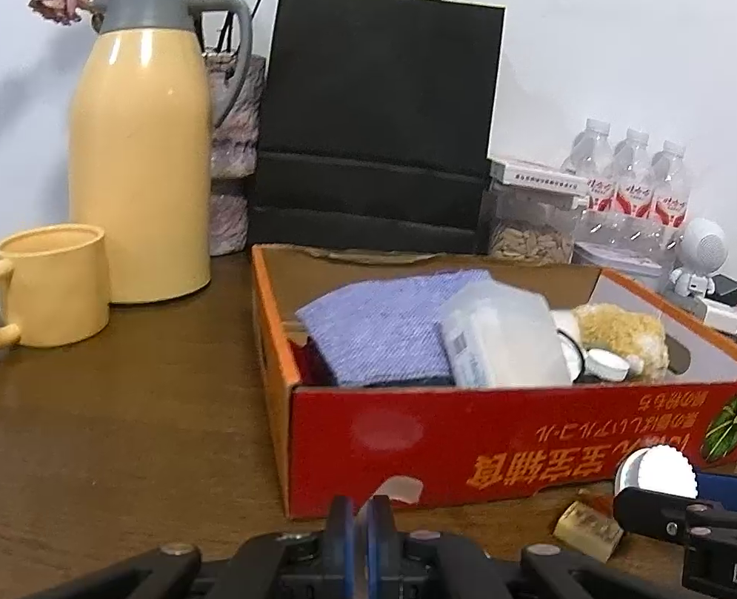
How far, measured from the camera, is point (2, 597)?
163 millimetres

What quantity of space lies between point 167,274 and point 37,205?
41.1cm

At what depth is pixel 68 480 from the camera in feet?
0.786

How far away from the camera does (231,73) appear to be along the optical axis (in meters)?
0.550

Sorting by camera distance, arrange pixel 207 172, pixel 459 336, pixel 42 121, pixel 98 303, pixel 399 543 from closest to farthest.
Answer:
pixel 399 543, pixel 459 336, pixel 98 303, pixel 207 172, pixel 42 121

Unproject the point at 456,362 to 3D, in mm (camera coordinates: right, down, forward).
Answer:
(46, 32, 283)

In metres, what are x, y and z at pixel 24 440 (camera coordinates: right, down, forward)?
(-0.198, 0.074, 0.263)

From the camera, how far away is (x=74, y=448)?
0.265 m

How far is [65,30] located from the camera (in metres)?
0.630

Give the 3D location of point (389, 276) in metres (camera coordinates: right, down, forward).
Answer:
(0.017, -0.019, 0.449)

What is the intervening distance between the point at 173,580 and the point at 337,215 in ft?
1.812

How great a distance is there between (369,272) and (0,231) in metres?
0.641

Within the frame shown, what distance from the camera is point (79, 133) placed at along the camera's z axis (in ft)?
1.376

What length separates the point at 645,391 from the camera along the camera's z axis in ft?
0.844

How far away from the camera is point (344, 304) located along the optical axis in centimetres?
33.2

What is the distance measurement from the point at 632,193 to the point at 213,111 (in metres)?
0.524

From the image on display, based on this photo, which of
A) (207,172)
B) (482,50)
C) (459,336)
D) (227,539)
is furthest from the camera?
(482,50)

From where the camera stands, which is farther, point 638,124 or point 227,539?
point 638,124

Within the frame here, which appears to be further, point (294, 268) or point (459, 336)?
point (294, 268)

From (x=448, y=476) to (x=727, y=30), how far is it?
0.802 m

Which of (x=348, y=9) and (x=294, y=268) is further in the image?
(x=348, y=9)

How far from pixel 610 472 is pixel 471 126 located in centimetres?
41.3

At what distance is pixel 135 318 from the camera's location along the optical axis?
1.445 ft
